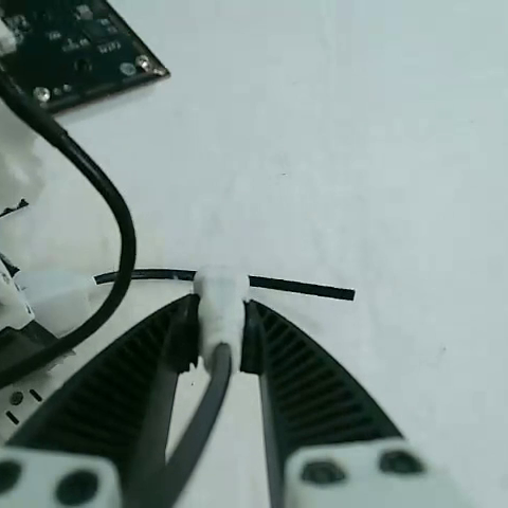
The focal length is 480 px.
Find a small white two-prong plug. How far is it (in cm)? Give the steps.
Pixel: (220, 291)
Edge pixels: (199, 319), (243, 319)
Apparent size = 243 - 199 = 44 px
Physical size: about 1.2 cm
Depth = focal length * physical size / apparent size = 480 * 1.2 / 44 = 13.1 cm
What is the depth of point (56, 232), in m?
0.253
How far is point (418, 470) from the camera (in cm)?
7.5
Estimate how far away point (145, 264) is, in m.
0.248
